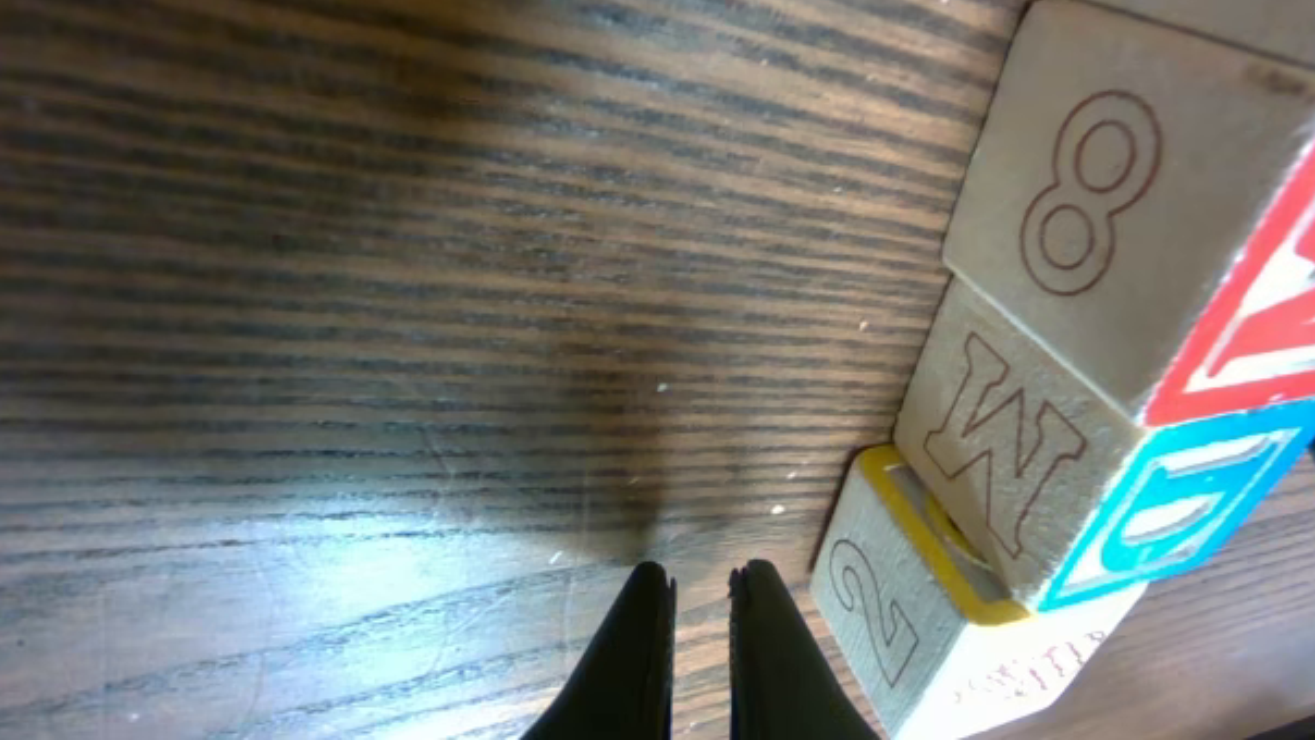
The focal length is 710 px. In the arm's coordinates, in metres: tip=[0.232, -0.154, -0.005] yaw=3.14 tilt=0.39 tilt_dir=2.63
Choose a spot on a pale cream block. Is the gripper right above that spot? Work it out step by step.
Pale cream block: at (1296, 7)
Spot straight below the gripper: (667, 552)
Offset right in the picture ≈ 0.039 m
Offset up in the picture ≈ 0.075 m
Picture right, in the arm's axes = (cos(yaw), sin(yaw)) = (cos(3.14), sin(3.14)) = (-1.000, 0.002)
Picture up, in the arm's axes = (-sin(yaw), cos(yaw)) = (-0.002, -1.000)
Move = offset right * picture right + offset up * picture up = 0.039 * (-1.000, 0.002) + 0.075 * (-0.002, -1.000) = (-0.039, -0.075) m
Target = tip + move = (0.232, -0.154) + (-0.039, -0.075) = (0.193, -0.229) m
Distance to move = sqrt((-0.039)^2 + (-0.075)^2) = 0.085 m
Lined up (within 0.02 m)? 0.085 >= 0.02, so no
